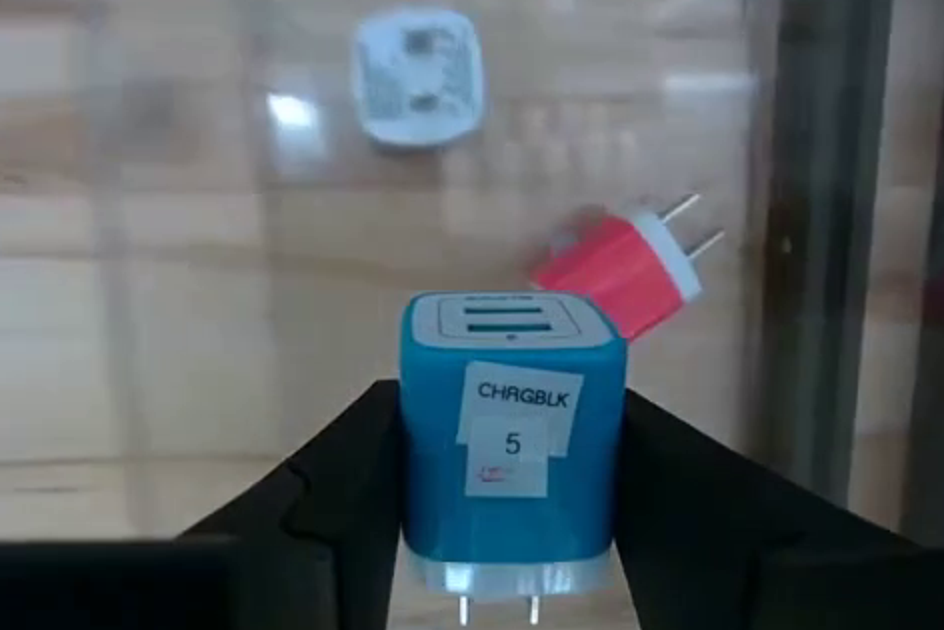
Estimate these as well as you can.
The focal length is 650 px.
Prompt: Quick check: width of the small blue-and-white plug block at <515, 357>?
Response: Maybe 2.8 centimetres.

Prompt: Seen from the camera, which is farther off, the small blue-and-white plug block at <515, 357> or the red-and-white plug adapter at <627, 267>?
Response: The red-and-white plug adapter is farther.

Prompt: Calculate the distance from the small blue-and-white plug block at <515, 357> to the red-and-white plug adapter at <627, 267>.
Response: roughly 8.9 centimetres

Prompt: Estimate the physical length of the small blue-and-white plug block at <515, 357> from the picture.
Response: I'd put the small blue-and-white plug block at <515, 357> at 4.4 centimetres.

